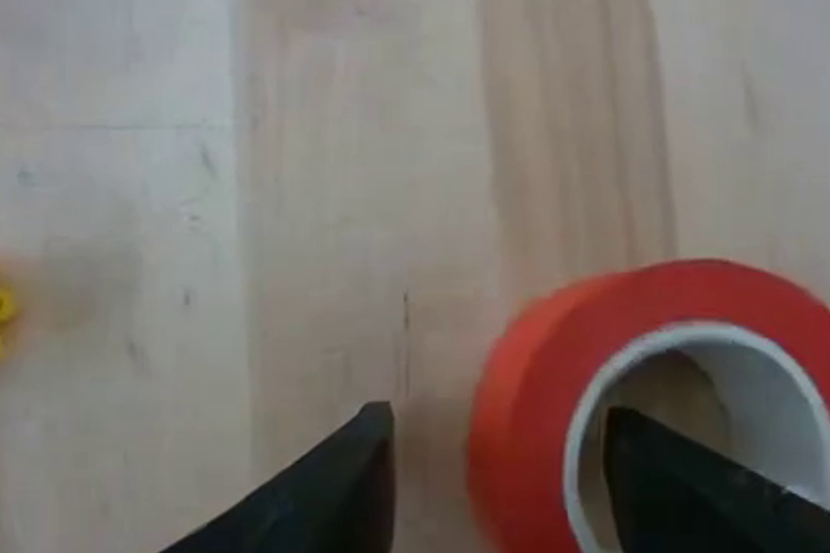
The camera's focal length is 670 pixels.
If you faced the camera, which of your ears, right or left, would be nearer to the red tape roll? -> left
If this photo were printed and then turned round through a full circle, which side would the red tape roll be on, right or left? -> right
